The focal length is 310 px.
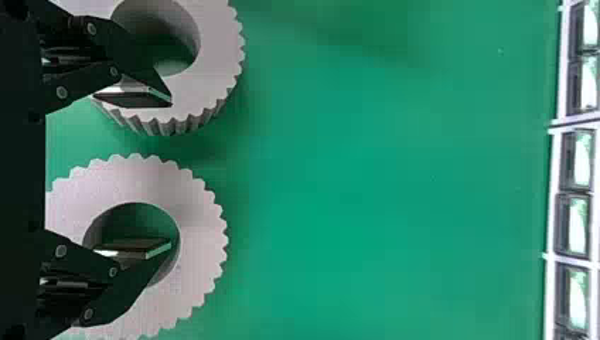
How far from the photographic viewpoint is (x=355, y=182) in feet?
0.94

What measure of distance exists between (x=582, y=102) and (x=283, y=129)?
38.2 centimetres

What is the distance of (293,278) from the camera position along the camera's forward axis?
259mm

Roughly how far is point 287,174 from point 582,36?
1.391ft

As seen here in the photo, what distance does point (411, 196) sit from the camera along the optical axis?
12.24 inches

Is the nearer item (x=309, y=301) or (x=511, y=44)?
(x=309, y=301)

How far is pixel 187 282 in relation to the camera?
0.517 ft

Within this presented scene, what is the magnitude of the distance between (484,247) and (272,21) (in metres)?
0.33

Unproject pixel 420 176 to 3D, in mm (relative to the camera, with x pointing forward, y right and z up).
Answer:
(317, 124, -4)

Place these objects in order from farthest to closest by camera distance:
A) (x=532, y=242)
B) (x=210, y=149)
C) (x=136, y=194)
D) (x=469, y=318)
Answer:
(x=532, y=242) > (x=469, y=318) > (x=210, y=149) > (x=136, y=194)

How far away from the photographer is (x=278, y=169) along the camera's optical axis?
0.848 feet

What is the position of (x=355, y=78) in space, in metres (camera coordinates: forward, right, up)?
(0.292, 0.052, 0.090)

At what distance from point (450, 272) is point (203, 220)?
0.28 metres

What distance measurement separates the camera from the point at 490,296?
346 millimetres

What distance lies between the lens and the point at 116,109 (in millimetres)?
178

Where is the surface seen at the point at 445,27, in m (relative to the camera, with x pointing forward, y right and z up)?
(0.339, 0.161, 0.163)

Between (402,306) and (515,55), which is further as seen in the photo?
(515,55)

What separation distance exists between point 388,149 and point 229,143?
0.508ft

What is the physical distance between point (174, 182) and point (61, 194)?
5.3cm

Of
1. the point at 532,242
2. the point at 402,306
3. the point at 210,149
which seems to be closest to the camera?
the point at 210,149

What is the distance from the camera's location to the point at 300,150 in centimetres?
26.7

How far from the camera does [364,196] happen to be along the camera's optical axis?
0.950ft

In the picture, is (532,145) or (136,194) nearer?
(136,194)
